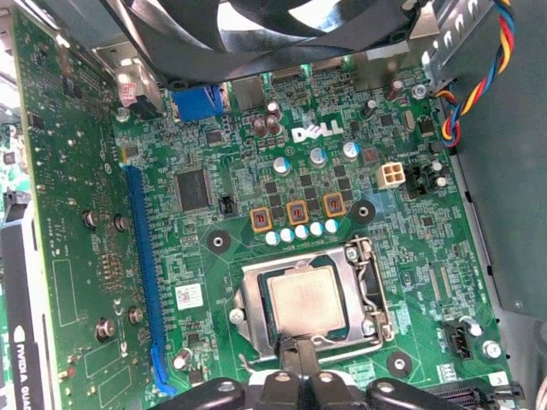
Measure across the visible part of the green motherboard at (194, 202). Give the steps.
Real span ≈ 18.1 cm
Edges: (36, 214), (456, 183)
Span in pixels = √((456 − 36)² + (214 − 183)²) = 421 px
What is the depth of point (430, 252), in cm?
16.7
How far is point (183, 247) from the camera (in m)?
0.173
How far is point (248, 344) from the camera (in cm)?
16.5
